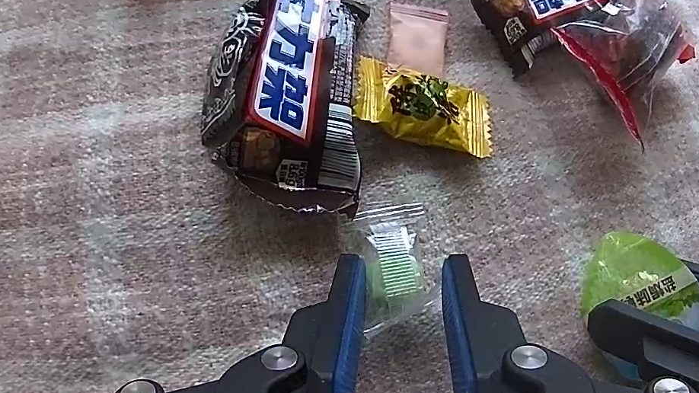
For the yellow candy to get to the plaid cloth at column 89, row 255, it must be dragged across the image to the left.
The answer for where the plaid cloth at column 89, row 255 is vertically in the image relative to the yellow candy is down.
